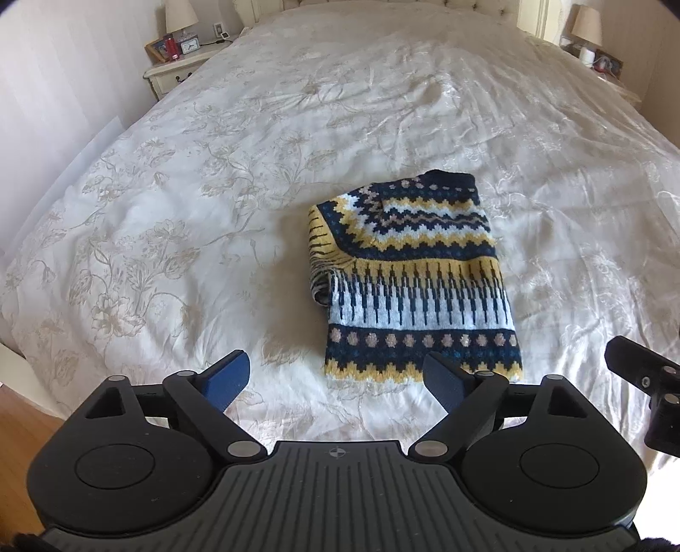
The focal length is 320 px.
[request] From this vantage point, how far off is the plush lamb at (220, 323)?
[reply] Not in the image.
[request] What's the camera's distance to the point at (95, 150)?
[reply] Approximately 1119 millimetres.
